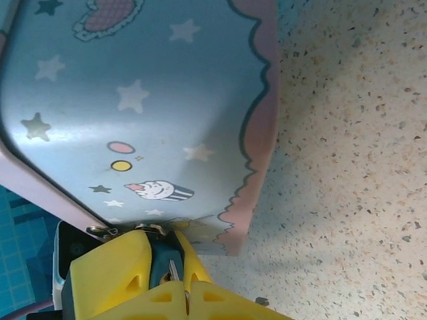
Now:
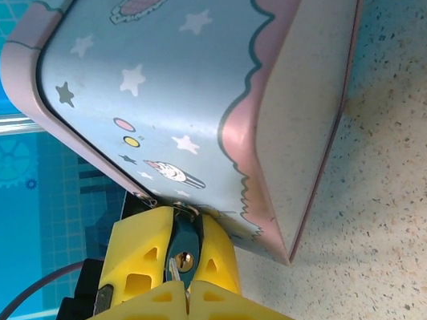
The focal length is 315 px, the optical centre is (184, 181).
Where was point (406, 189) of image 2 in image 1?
[340, 203]
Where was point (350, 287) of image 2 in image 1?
[302, 295]
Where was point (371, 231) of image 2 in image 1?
[313, 242]
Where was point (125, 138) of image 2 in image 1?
moved
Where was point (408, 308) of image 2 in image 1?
[357, 315]
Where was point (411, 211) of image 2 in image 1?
[347, 224]
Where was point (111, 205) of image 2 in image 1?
[50, 231]
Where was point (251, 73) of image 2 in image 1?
moved
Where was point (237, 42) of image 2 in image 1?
moved
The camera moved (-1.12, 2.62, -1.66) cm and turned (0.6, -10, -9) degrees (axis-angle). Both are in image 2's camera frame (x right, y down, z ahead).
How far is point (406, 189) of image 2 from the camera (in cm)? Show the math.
Same point in image 1: (340, 203)
Lens distortion: small
Corrected for the turn = (340, 203) rotated by (-0.6, 10, 9) degrees = (409, 240)
Disparity in y = 240 - 189 = 51 px
Pixels from centre = 240 - 181 = 59 px
Depth = (focal length * move down - pixels from centre * move ahead) / disparity = (315 * 2.62 - 59 * (-1.66)) / 51 = (825.3 - (-97.94)) / 51 = 923.24 / 51 = 18.1 cm
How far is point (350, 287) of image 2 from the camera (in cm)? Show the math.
Same point in image 1: (302, 295)
Lens distortion: small
Corrected for the turn = (302, 295) rotated by (-0.6, 10, 9) degrees = (348, 331)
Disparity in y = 331 - 287 = 44 px
Pixels from centre = 331 - 181 = 150 px
Depth = (focal length * move down - pixels from centre * move ahead) / disparity = (315 * 2.62 - 150 * (-1.66)) / 44 = (825.3 - (-249)) / 44 = 1074.3 / 44 = 24.4 cm
